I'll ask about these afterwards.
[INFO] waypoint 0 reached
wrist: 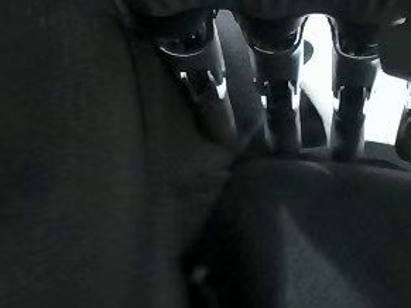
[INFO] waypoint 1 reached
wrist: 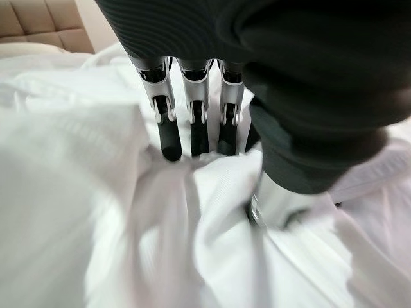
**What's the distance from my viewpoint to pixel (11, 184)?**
10.1 cm

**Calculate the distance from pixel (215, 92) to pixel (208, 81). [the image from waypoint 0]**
0.3 cm

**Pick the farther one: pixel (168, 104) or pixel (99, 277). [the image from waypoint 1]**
pixel (168, 104)

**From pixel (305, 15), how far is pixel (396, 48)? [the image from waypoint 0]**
2.8 cm

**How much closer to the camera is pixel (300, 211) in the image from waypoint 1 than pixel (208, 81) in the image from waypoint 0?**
4.0 cm

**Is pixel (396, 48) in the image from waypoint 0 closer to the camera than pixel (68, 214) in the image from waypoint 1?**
yes

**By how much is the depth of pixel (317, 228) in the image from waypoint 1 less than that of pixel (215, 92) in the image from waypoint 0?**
3.5 cm

